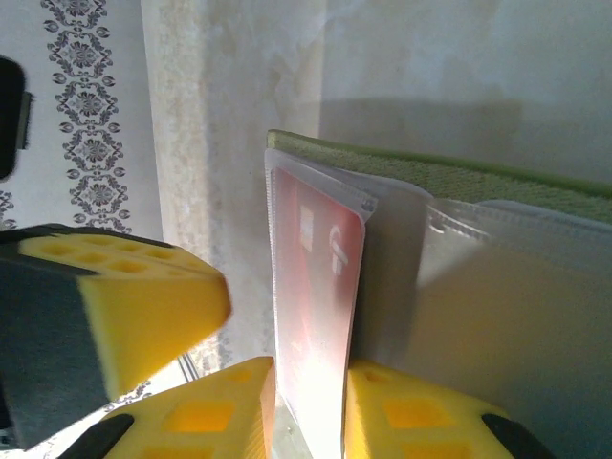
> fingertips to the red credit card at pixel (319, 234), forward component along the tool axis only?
22 millimeters
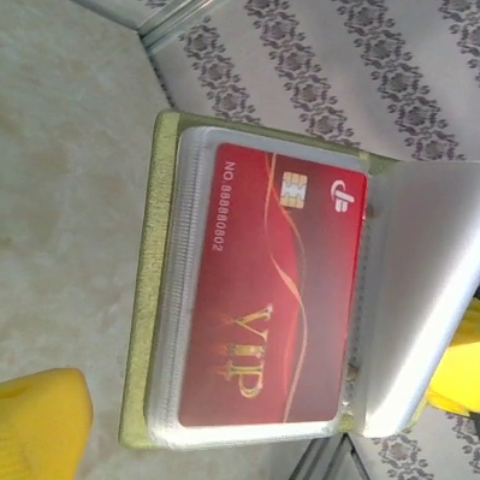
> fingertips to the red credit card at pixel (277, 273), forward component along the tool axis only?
64 millimeters
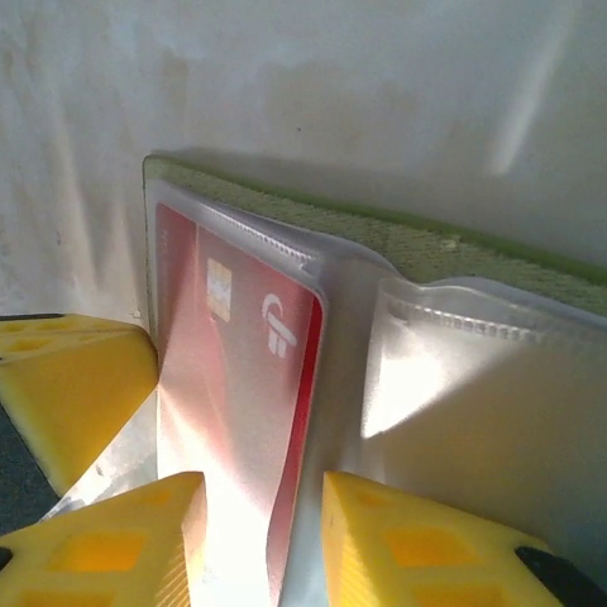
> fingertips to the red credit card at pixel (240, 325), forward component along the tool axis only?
30 millimeters
